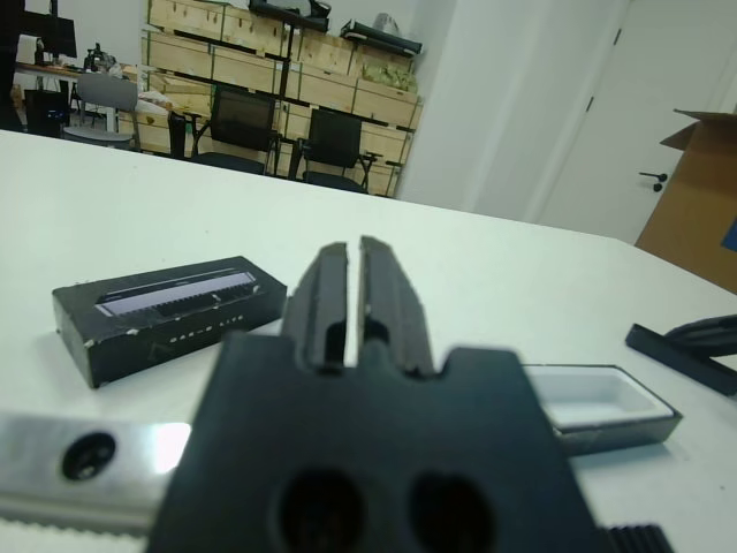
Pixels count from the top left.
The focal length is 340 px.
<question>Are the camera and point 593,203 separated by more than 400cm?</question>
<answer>Nope</answer>
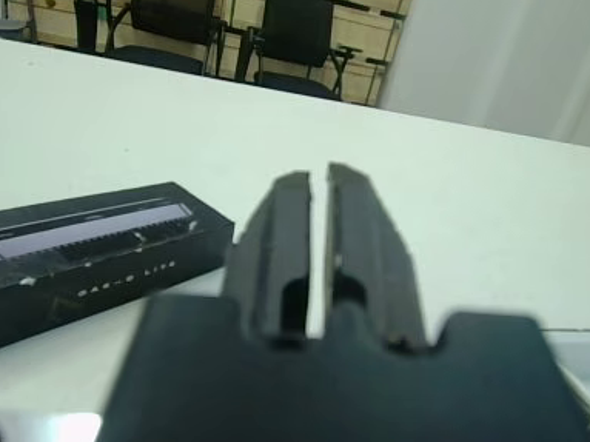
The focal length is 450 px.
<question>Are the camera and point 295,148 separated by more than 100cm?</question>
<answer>Nope</answer>
